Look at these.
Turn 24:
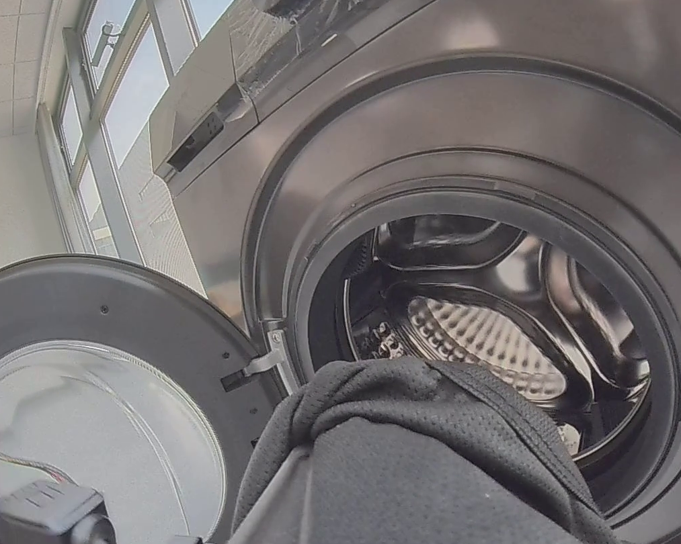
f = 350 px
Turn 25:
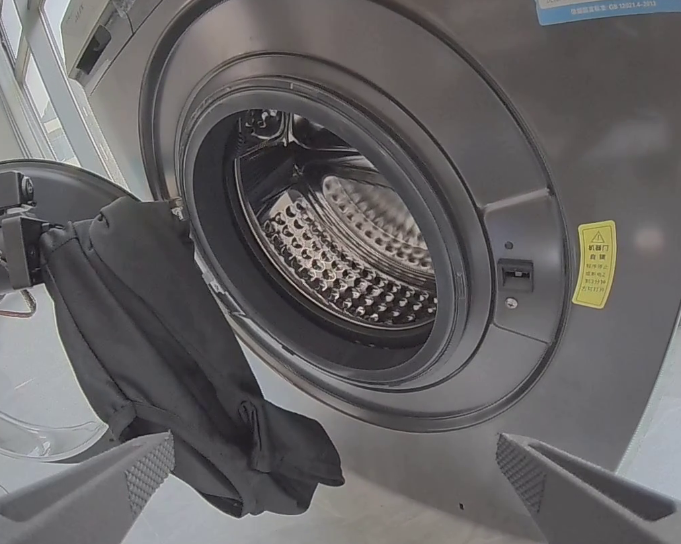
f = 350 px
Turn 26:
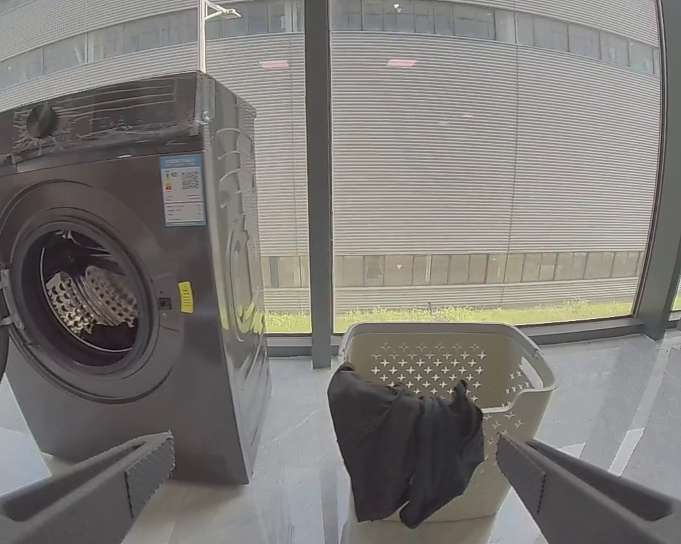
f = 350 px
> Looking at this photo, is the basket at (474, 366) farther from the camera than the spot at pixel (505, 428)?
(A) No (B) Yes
(B)
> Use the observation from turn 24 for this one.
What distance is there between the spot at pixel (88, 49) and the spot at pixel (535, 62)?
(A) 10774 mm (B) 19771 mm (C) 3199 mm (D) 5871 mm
(C)
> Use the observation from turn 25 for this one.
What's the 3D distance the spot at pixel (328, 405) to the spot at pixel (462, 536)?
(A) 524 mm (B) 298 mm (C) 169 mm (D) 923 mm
(B)
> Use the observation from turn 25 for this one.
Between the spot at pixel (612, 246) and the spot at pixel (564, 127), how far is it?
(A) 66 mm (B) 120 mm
(A)
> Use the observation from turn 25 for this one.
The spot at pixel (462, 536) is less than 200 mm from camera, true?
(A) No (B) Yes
(A)
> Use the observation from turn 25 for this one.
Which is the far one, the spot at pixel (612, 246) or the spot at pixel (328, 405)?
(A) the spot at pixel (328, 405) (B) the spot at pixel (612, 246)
(A)
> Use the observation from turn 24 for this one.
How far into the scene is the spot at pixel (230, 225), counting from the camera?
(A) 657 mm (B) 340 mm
(B)
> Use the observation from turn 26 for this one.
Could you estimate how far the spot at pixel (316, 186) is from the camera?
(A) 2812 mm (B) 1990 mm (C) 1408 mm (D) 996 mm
(D)
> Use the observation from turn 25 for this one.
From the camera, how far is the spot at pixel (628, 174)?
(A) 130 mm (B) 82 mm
(A)
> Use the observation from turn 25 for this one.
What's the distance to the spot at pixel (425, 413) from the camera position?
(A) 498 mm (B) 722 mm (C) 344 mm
(C)
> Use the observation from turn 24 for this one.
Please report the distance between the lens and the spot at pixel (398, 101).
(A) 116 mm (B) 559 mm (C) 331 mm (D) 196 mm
(D)
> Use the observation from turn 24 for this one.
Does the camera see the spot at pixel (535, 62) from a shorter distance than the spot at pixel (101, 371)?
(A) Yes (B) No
(A)
